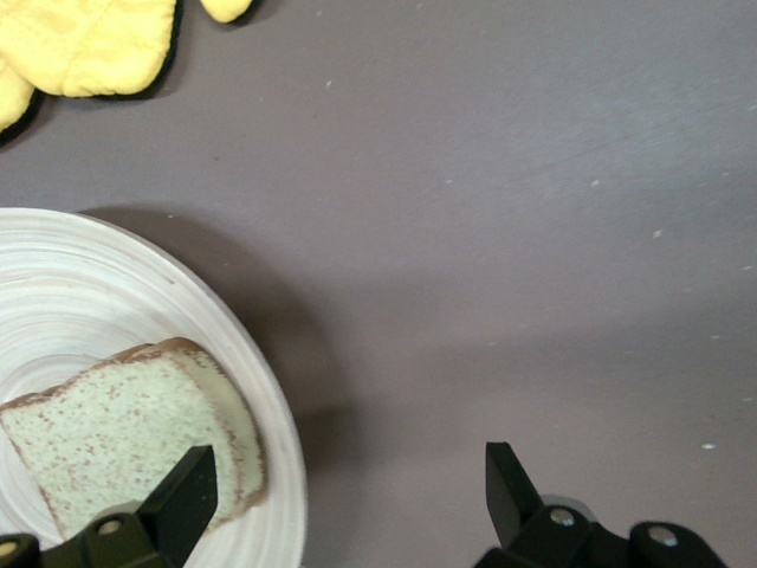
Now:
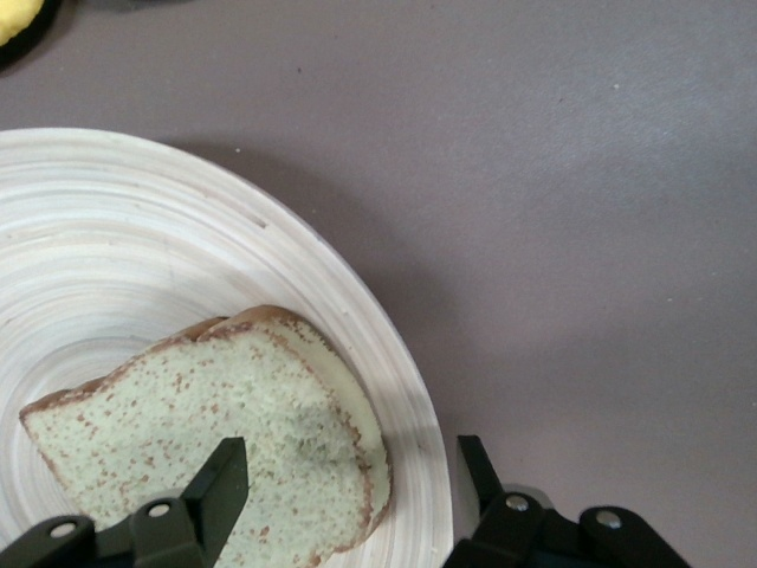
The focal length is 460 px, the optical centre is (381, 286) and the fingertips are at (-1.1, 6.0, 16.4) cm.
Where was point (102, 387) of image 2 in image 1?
[57, 393]
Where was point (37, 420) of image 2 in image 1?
[8, 415]
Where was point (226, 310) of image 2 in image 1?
[152, 338]
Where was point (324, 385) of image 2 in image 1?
[210, 399]
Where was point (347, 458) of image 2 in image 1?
[226, 452]
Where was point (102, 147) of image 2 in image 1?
[59, 222]
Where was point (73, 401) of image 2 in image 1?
[36, 402]
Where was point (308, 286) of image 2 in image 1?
[205, 326]
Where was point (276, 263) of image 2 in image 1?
[183, 308]
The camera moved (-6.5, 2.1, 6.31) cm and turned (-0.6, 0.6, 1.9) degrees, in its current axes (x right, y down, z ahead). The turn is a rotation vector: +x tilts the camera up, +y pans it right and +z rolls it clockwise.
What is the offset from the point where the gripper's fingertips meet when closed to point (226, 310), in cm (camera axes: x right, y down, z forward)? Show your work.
Match in image 1: (152, 338)
Lens distortion: small
With the camera's turn undone = (152, 338) rotated by (0.6, -0.6, -1.9) degrees = (148, 341)
Shift in x = 148 − 226 = -78 px
Pixels from centre = 148 − 381 = -233 px
Depth = (focal length × move right − pixels from centre × move ahead) ÷ shift = (460 × (-6.5) − (-233) × 6.31) ÷ (-78) = (-2990 − (-1470.23)) ÷ (-78) = -1519.77 ÷ (-78) = 19.5 cm
Right of the camera = (x − centre x) × depth ÷ focal length = (226 − 381) × 19.5 ÷ 460 = -6.6 cm
Down from the camera = (y − centre y) × depth ÷ focal length = (310 − 286) × 19.5 ÷ 460 = 1.0 cm
From the fingertips = (right, down, depth) − fingertips = (-6.6, 1.0, 19.5) − (-1.1, 6.0, 16.4) = (-5.5, -5.0, 3.1) cm
Would the fingertips close on that exact spot? no
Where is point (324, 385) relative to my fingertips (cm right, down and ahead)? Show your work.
Match in image 1: (210, 399)
Lens distortion: small
With the camera's turn undone = (210, 399) rotated by (0.6, -0.6, -1.9) degrees = (209, 400)
Shift in x = 209 − 324 = -115 px
Pixels from centre = 209 − 381 = -172 px
Depth = (focal length × move right − pixels from centre × move ahead) ÷ shift = (460 × (-6.5) − (-172) × 6.31) ÷ (-115) = (-2990 − (-1085.32)) ÷ (-115) = -1904.68 ÷ (-115) = 16.6 cm
Right of the camera = (x − centre x) × depth ÷ focal length = (324 − 381) × 16.6 ÷ 460 = -2.1 cm
Down from the camera = (y − centre y) × depth ÷ focal length = (385 − 286) × 16.6 ÷ 460 = 3.6 cm
From the fingertips = (right, down, depth) − fingertips = (-2.1, 3.6, 16.6) − (-1.1, 6.0, 16.4) = (-1.0, -2.4, 0.2) cm
Would the fingertips close on that exact spot? no
